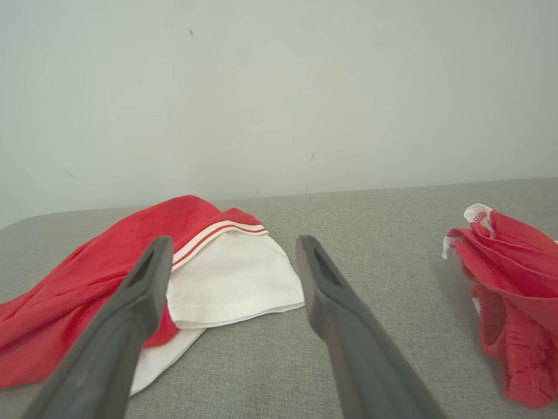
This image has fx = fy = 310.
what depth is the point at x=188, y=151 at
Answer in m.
0.620 m
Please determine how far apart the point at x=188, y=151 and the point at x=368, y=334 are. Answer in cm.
60.0 cm
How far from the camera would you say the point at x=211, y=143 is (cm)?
60.5 cm
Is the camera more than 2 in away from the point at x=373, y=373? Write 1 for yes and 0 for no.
1
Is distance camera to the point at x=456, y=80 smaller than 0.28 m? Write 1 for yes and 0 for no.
0
